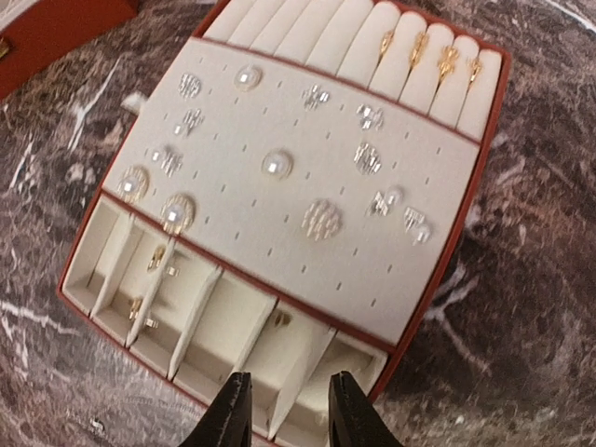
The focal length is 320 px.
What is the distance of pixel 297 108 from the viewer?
12.8 centimetres

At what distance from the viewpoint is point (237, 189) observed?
0.13 m

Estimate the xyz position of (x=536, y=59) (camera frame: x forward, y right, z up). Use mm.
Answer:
(138, 154, 103)

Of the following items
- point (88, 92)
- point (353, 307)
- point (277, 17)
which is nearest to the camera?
point (353, 307)

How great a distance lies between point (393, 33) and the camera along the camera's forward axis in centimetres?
12.8

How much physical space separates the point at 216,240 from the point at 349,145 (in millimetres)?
65

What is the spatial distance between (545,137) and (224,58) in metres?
0.17

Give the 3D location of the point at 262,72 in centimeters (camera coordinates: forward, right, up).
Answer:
(13.2, -1.2, 6.8)

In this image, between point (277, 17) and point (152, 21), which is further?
point (152, 21)

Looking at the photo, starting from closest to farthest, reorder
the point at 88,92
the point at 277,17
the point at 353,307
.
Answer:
the point at 353,307
the point at 277,17
the point at 88,92

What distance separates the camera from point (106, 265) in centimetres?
15.1

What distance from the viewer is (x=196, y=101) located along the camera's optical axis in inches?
5.28

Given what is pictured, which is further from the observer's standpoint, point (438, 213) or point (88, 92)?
point (88, 92)

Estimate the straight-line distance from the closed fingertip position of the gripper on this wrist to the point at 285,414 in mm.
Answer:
30

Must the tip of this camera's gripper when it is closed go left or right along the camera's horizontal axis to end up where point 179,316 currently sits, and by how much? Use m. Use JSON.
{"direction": "left", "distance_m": 0.052}

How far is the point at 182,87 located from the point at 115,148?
0.06 metres

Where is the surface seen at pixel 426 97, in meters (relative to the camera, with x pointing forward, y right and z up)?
(0.122, 0.059, 0.055)

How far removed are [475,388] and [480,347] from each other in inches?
0.82

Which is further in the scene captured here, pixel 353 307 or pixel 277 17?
pixel 277 17

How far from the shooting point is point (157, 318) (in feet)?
0.46

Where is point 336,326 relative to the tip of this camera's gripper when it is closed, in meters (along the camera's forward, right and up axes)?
(0.020, 0.017, 0.014)

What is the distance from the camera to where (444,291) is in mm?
131

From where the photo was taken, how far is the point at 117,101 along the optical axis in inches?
6.73

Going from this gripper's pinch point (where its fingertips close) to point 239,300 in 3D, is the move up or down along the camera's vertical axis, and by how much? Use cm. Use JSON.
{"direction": "up", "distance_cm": 1.8}

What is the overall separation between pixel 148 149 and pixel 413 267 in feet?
0.41

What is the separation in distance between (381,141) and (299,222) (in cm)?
4.6

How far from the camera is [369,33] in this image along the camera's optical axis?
0.13 metres
